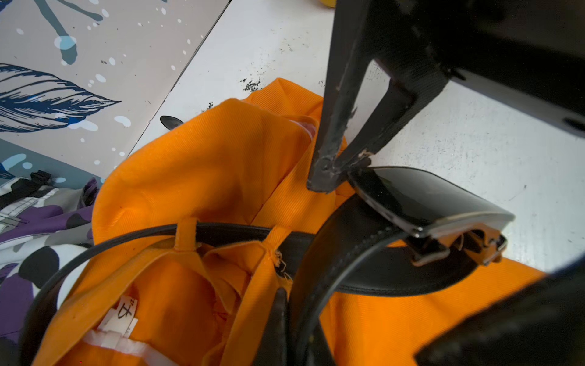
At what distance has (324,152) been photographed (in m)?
0.09

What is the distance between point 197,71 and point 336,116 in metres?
0.48

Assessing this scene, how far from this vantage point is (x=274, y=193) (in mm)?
147

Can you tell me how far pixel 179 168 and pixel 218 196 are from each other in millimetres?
38

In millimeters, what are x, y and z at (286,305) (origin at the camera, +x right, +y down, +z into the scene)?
(-2, 46, 80)

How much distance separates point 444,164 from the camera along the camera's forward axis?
0.21 meters

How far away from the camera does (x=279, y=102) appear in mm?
216

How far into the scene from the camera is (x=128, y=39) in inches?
16.19

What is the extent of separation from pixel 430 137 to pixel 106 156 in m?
0.56

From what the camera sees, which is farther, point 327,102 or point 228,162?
point 228,162

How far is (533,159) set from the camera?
18.8 cm

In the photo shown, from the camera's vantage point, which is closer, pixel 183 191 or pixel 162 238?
pixel 162 238

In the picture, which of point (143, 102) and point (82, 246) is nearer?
point (82, 246)

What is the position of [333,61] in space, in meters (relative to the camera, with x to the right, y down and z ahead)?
(0.016, -0.041, 0.077)

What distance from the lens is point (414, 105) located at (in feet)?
0.32

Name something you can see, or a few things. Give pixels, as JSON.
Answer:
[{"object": "glossy buckle", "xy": [427, 196]}, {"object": "black belt", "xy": [395, 280]}]

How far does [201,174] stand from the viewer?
163 millimetres

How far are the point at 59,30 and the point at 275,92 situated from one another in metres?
0.40
